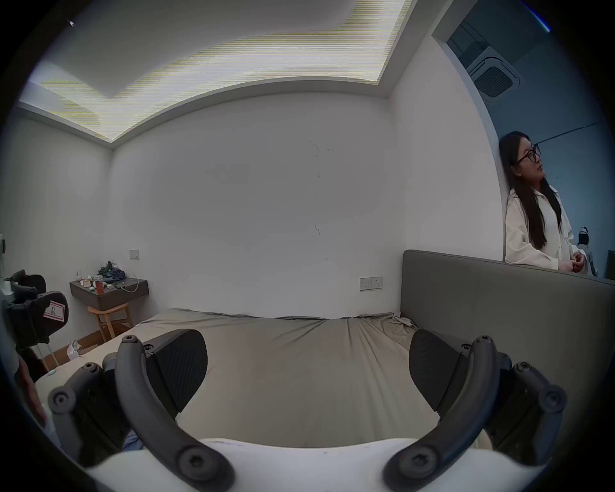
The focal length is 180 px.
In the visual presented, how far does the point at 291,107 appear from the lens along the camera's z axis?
1206 mm

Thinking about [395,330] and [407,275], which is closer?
[395,330]

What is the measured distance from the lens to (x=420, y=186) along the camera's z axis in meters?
1.04

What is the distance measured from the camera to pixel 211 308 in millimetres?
1292

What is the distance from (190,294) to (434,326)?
1.75m

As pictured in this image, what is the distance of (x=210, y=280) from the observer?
1.28 meters

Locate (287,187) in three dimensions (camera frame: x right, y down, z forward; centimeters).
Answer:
(-14.0, -41.6, 124.4)

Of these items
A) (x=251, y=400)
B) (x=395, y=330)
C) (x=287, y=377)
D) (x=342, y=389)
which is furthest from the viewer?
(x=395, y=330)

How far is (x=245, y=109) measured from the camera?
3.951 feet

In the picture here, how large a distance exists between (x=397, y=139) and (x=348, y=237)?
3.053ft

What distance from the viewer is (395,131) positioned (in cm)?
121.5

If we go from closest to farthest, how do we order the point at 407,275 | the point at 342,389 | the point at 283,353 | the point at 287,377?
the point at 342,389, the point at 287,377, the point at 283,353, the point at 407,275

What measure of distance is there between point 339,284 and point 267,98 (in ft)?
5.39

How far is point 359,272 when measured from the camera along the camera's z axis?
127.5 cm

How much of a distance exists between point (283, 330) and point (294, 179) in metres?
1.04

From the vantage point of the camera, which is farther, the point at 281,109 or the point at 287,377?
the point at 281,109

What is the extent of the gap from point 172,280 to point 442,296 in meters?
1.94

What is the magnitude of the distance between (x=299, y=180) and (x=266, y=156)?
1.049 feet

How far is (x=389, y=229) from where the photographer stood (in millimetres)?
1258

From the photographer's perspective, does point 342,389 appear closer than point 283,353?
Yes

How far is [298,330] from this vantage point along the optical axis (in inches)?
43.33

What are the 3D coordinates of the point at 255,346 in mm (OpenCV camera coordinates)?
(-293, 558, 901)

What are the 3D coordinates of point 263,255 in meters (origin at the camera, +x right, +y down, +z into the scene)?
(-0.311, 0.063, 1.268)
